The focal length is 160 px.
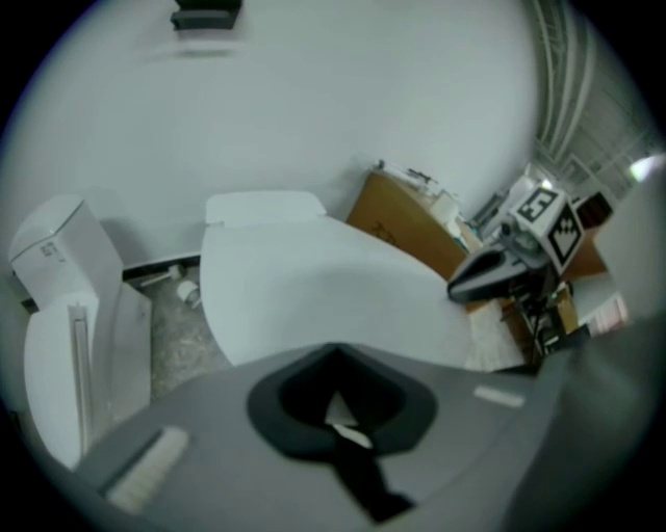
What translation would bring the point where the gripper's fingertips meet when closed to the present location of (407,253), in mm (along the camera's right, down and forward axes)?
(321, -118, 545)

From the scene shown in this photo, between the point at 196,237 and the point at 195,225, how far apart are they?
68 mm

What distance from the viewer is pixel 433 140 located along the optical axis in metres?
0.689

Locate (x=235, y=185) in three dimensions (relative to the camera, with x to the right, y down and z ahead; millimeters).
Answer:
(-387, -327, 524)

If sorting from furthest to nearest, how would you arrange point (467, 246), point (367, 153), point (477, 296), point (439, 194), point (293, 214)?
point (439, 194), point (367, 153), point (467, 246), point (293, 214), point (477, 296)

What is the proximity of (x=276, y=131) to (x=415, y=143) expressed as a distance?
2.419 feet

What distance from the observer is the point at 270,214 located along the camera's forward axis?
449 millimetres

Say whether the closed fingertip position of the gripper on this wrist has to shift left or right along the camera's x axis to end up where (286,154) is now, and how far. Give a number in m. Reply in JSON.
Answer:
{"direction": "left", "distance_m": 0.188}

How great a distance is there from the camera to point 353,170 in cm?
70.7

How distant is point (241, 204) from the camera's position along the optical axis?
1.412 feet

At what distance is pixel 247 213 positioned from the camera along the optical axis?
41.7cm

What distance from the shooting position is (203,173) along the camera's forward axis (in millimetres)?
421

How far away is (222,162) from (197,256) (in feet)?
1.698

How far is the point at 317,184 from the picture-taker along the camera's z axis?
694 millimetres

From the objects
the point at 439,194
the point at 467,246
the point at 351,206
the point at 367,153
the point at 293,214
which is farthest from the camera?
the point at 439,194

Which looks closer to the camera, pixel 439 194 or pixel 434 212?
pixel 434 212

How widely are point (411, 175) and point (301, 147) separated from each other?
25.31 inches

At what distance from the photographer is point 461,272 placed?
18.3 centimetres

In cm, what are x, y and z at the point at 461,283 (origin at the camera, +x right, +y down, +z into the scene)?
(16.5, 2.0, 16.8)

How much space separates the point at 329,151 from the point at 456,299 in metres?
0.697

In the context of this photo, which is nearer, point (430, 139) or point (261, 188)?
point (261, 188)

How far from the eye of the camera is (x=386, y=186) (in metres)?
0.683

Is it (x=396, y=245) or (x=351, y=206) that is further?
(x=351, y=206)

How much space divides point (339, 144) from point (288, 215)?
0.408m

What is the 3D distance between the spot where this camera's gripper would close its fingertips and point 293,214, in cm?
45.9

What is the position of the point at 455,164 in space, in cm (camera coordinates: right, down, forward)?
(97.4, -82.2, 92.8)
